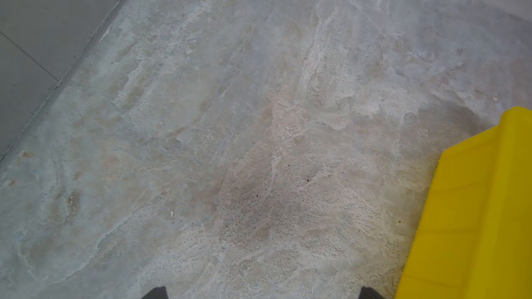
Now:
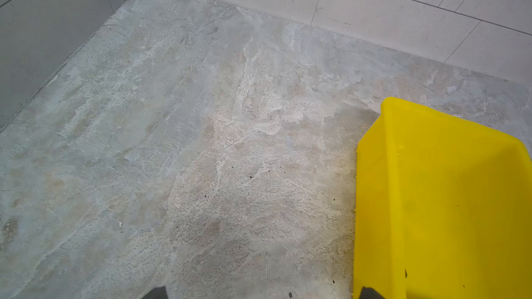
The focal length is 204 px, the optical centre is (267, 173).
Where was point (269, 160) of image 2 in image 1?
[331, 163]
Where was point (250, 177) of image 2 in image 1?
[307, 181]
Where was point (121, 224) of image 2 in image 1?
[172, 213]
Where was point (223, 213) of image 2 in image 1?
[274, 219]
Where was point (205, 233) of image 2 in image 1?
[254, 238]
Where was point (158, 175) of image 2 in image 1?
[210, 164]
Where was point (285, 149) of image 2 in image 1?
[351, 151]
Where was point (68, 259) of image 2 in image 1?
[125, 241]
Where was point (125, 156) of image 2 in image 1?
[178, 137]
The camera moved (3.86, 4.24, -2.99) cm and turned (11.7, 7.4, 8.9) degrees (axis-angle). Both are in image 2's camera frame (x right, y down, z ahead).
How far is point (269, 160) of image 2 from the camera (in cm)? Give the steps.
Match in image 1: (331, 163)
Lens distortion: small
With the camera's turn undone = (331, 163) rotated by (-11.7, -7.4, -8.9) degrees = (304, 197)
Parallax in y = 197 − 160 = 37 px
Pixels from centre = 197 − 173 = 24 px
Depth = (focal length × move down − pixels from centre × move ahead) ÷ parallax = (204 × 4.24 − 24 × (-2.99)) ÷ 37 = (864.96 − (-71.76)) ÷ 37 = 936.72 ÷ 37 = 25.3 cm
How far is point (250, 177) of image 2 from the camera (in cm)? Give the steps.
Match in image 1: (307, 181)
Lens distortion: small
With the camera's turn undone = (307, 181) rotated by (-11.7, -7.4, -8.9) degrees = (285, 219)
Parallax in y = 219 − 177 = 42 px
Pixels from centre = 219 − 173 = 46 px
Depth = (focal length × move down − pixels from centre × move ahead) ÷ parallax = (204 × 4.24 − 46 × (-2.99)) ÷ 42 = (864.96 − (-137.54)) ÷ 42 = 1002.5 ÷ 42 = 23.9 cm
